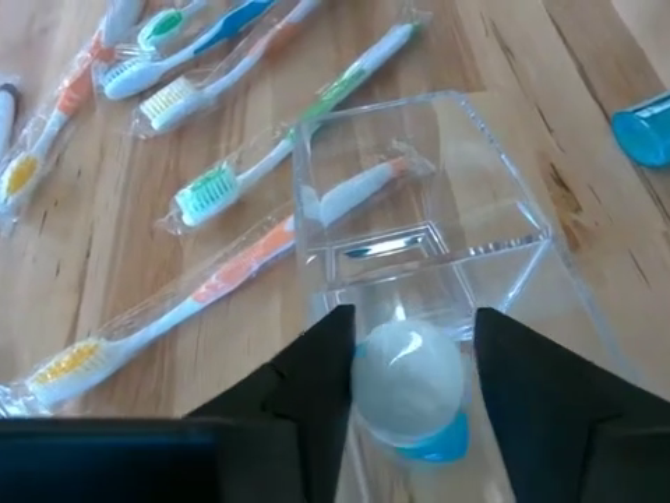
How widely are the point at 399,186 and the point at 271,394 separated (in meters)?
0.170

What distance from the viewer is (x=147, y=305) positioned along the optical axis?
0.667ft

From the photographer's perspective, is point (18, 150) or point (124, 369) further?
point (18, 150)

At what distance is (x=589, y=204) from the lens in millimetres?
207

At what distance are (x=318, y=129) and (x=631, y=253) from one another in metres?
0.165

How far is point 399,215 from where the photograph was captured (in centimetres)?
21.4

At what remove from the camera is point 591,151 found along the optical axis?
0.222 metres

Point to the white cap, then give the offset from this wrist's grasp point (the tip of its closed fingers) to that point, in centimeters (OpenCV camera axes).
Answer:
(405, 359), offset (-0.6, 0.0, -2.3)

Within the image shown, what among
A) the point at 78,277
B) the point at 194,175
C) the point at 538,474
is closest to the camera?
the point at 538,474

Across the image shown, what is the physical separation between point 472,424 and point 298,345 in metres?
0.113

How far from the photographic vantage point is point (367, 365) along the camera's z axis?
0.086 meters

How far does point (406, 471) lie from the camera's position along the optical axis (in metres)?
0.161

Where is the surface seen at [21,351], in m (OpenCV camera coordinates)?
(-0.130, 0.042, 0.199)

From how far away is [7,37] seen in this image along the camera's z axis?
11.78 inches

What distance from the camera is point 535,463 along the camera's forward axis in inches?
2.82

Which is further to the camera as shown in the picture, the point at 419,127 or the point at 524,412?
the point at 419,127

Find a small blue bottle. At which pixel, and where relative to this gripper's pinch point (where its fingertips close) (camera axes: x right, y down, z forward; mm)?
(411, 398), offset (-6, 7, -26)

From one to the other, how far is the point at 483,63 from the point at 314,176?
125mm

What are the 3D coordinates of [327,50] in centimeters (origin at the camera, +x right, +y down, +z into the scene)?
(-0.4, -12.0, 27.3)
